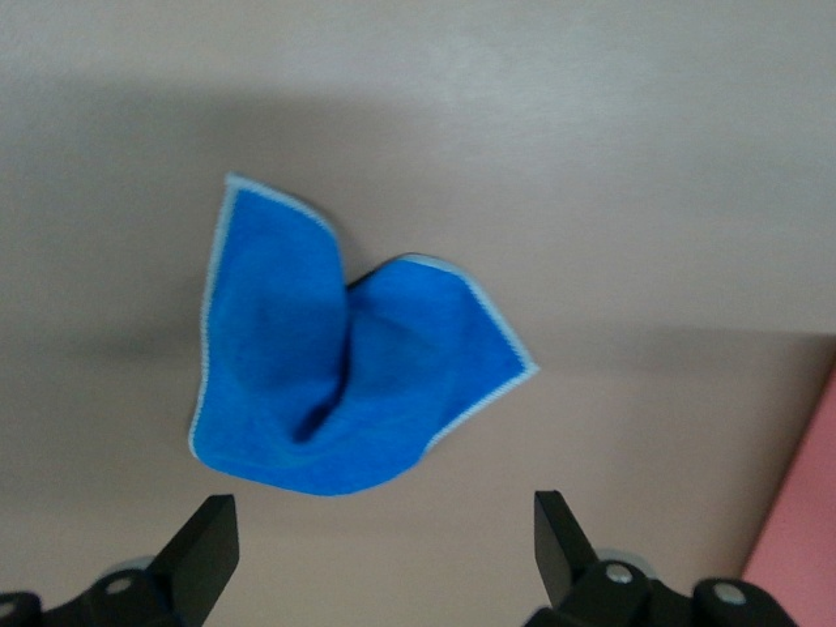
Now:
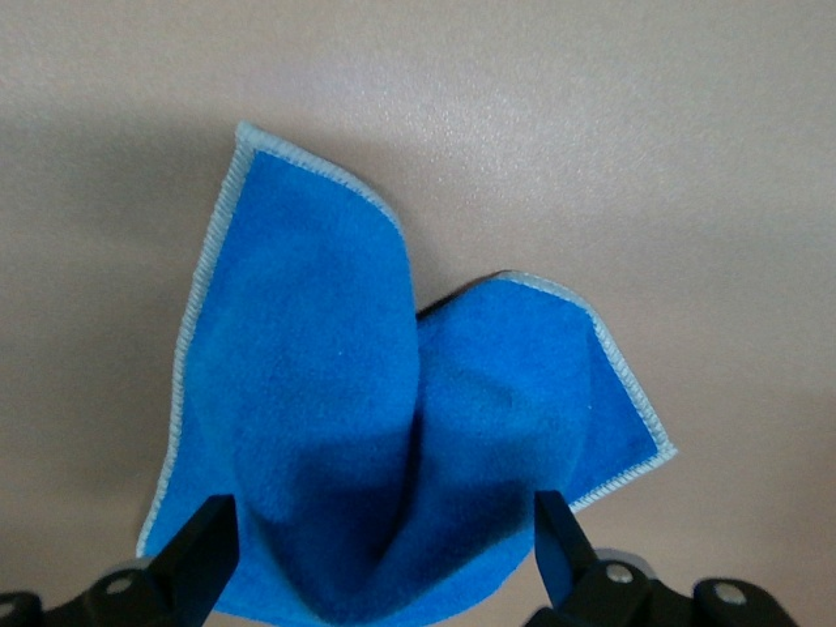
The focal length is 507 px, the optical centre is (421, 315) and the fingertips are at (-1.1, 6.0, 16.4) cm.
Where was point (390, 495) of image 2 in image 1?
[329, 392]
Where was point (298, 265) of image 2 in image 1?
[268, 260]
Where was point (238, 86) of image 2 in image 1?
[224, 149]
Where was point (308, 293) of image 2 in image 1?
[275, 277]
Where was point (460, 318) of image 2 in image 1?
[375, 286]
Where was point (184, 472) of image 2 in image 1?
[213, 389]
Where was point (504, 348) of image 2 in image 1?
[402, 303]
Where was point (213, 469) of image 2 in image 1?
[229, 386]
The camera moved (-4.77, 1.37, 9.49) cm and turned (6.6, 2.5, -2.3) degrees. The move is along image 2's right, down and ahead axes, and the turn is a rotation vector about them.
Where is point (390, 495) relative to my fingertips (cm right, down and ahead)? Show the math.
In image 1: (329, 392)
Lens distortion: small
Without the rotation = (329, 392) rotated by (-6.6, -2.5, 2.3) degrees = (299, 450)
Parallax in x = 299 − 390 = -91 px
Pixels from centre = 299 − 421 = -122 px
Depth = (focal length × move right − pixels from centre × move ahead) / parallax = (507 × (-4.77) − (-122) × 9.49) / (-91) = (-2418.39 − (-1157.78)) / (-91) = -1260.61 / (-91) = 13.9 cm
Right of the camera = (x − centre x) × depth / focal length = (390 − 421) × 13.9 / 507 = -0.8 cm
Down from the camera = (y − centre y) × depth / focal length = (495 − 315) × 13.9 / 507 = 4.9 cm
From the fingertips = (right, down, depth) − fingertips = (-0.8, 4.9, 13.9) − (-1.1, 6.0, 16.4) = (0.3, -1.1, -2.5) cm
Would the fingertips close on that exact spot? maybe
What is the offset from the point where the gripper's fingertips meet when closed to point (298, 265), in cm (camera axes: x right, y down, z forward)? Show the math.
In image 1: (268, 260)
Lens distortion: small
Without the rotation = (268, 260) rotated by (-6.6, -2.5, 2.3) degrees = (246, 312)
Parallax in x = 246 − 298 = -52 px
Pixels from centre = 246 − 421 = -175 px
Depth = (focal length × move right − pixels from centre × move ahead) / parallax = (507 × (-4.77) − (-175) × 9.49) / (-52) = (-2418.39 − (-1660.75)) / (-52) = -757.64 / (-52) = 14.6 cm
Right of the camera = (x − centre x) × depth / focal length = (298 − 421) × 14.6 / 507 = -3.5 cm
Down from the camera = (y − centre y) × depth / focal length = (265 − 315) × 14.6 / 507 = -1.4 cm
From the fingertips = (right, down, depth) − fingertips = (-3.5, -1.4, 14.6) − (-1.1, 6.0, 16.4) = (-2.4, -7.4, -1.8) cm
Would the fingertips close on that exact spot? no
